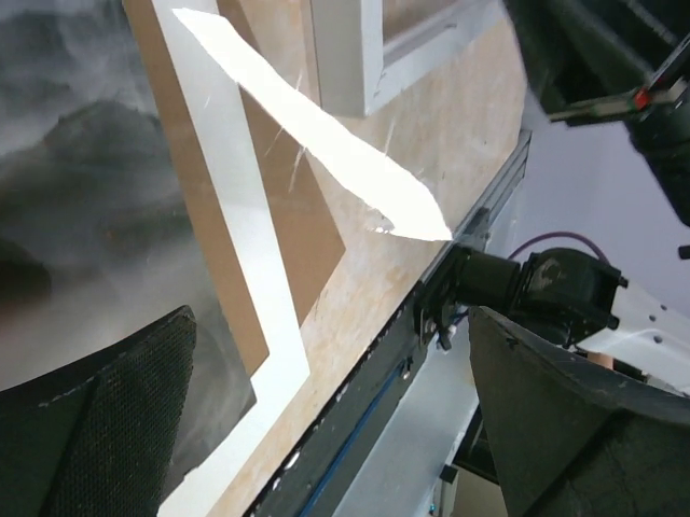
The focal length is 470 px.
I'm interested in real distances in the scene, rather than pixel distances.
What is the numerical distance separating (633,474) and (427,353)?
1.474 feet

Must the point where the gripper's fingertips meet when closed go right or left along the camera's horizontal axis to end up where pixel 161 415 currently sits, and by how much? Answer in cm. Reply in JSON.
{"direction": "left", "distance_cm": 4.2}

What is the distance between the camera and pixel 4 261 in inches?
4.69

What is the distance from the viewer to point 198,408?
0.20 meters

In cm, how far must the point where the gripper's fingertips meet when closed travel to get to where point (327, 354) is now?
17.0

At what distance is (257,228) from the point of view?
209mm

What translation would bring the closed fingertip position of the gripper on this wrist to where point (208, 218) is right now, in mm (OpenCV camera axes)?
(-49, -35, 31)

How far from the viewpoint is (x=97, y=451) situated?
0.08 m

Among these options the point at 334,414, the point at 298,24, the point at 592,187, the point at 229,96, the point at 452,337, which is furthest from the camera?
the point at 592,187

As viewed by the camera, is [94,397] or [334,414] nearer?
[94,397]

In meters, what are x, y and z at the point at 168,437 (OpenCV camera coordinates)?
(-0.047, 0.047, 0.121)

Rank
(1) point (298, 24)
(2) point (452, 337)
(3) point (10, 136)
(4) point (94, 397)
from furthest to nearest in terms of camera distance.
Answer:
(2) point (452, 337), (1) point (298, 24), (3) point (10, 136), (4) point (94, 397)

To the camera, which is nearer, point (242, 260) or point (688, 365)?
point (242, 260)

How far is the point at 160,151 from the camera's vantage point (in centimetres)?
15.2

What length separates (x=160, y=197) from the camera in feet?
0.52

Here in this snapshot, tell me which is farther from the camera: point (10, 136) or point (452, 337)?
point (452, 337)

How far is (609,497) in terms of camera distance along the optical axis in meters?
0.07

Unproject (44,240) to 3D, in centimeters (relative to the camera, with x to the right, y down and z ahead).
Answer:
(-8.4, -0.5, 12.7)

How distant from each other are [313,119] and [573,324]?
1.076ft

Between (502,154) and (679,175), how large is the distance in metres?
0.34

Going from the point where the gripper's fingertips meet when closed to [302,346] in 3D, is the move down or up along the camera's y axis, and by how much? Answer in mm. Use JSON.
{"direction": "down", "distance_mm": 33}

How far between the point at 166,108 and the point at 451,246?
38.5 cm

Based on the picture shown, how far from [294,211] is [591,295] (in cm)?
32.0

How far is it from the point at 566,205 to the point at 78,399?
785 mm

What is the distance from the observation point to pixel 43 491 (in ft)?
0.23

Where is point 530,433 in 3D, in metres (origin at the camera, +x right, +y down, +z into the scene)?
(0.041, 0.039, 0.103)

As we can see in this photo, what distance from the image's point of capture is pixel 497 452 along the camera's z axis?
0.414 ft
